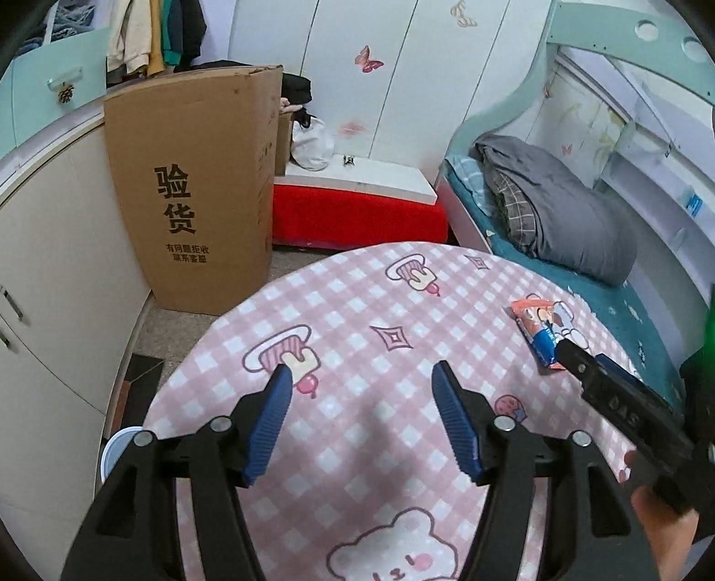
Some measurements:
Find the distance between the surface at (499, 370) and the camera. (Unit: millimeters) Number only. 207
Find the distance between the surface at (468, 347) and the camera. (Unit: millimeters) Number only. 218
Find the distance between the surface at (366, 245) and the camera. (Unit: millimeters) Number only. 1261
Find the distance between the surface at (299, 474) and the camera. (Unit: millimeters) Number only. 131
